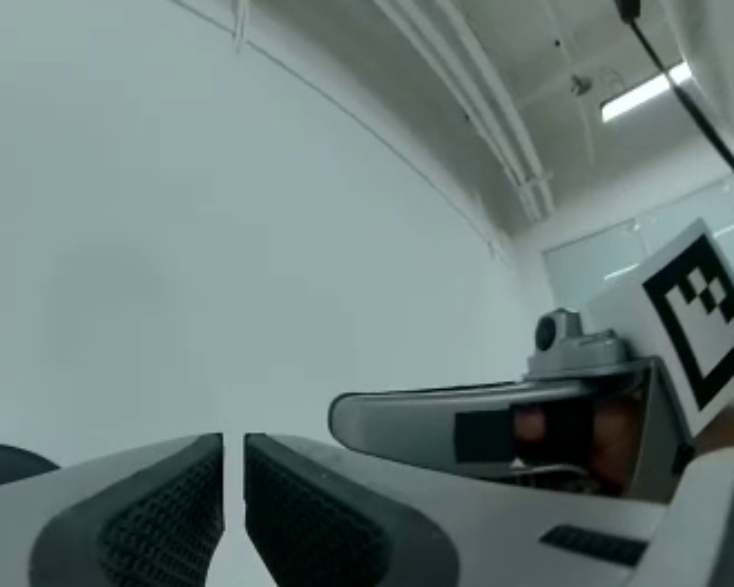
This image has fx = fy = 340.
[request] Which of these two is further from the camera: the spot at (54, 284), the spot at (128, 338)?
[reply] the spot at (128, 338)
[request] Which of these two is further from the camera: the spot at (500, 121), the spot at (119, 92)?
[reply] the spot at (500, 121)
[request] Which of these two is further from the camera: the spot at (56, 393), the spot at (110, 141)?
[reply] the spot at (110, 141)
[request] Distance of the spot at (123, 106) from the lens?
[reply] roughly 18.1 inches
[request] Please give distance of the spot at (119, 92) from the spot at (110, 141).
[reply] roughly 5.1 inches
[request] What distance separates the spot at (500, 121) from the spot at (128, 338)?
[reply] roughly 112.3 inches
